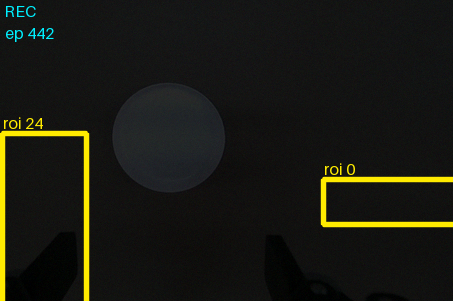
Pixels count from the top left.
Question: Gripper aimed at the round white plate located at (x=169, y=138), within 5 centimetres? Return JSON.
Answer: {"estimate": true}

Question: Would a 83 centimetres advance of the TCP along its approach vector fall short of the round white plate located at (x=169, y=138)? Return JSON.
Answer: {"estimate": false}

